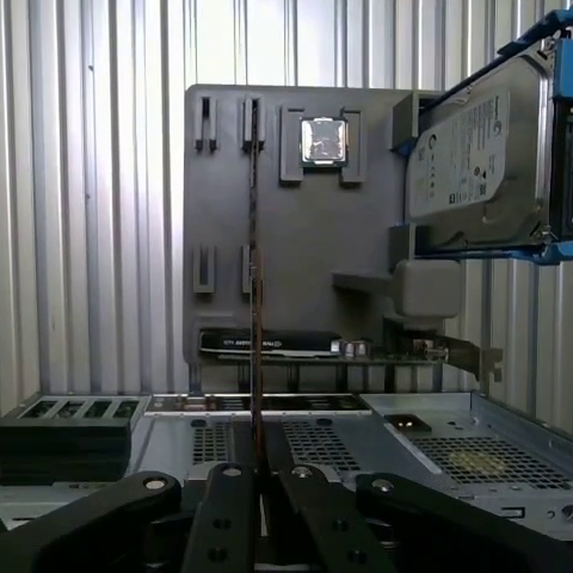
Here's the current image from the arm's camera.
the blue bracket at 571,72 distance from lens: 0.213 metres
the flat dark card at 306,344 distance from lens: 0.297 metres
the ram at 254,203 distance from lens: 0.352 metres
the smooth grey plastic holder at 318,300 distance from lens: 0.366 metres
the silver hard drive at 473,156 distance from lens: 0.273 metres
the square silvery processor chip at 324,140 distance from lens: 0.348 metres
